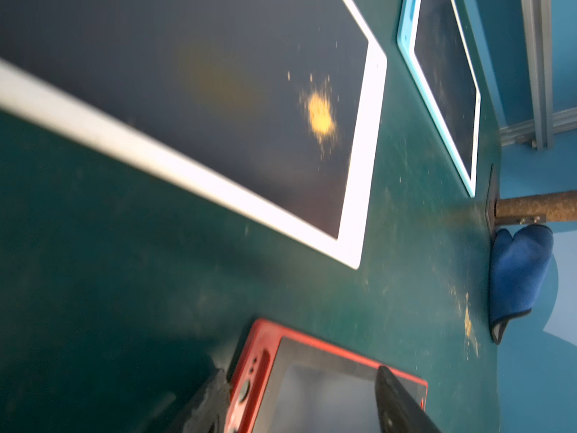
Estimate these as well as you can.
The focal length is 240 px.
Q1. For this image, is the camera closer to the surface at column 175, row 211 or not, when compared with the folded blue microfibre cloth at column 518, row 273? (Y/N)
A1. Y

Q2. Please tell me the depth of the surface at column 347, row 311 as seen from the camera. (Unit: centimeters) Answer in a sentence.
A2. From the lens, the surface at column 347, row 311 is about 14.5 centimeters away.

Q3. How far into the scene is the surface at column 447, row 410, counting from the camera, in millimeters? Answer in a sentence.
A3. Looking through the camera, the surface at column 447, row 410 is about 267 millimeters away.

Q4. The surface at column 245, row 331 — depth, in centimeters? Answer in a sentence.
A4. The distance between the lens and the surface at column 245, row 331 is 9.9 centimeters.

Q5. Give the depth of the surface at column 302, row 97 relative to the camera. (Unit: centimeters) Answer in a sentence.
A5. The surface at column 302, row 97 is at a depth of 12.6 centimeters.

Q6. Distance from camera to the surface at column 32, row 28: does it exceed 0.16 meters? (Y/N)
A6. N

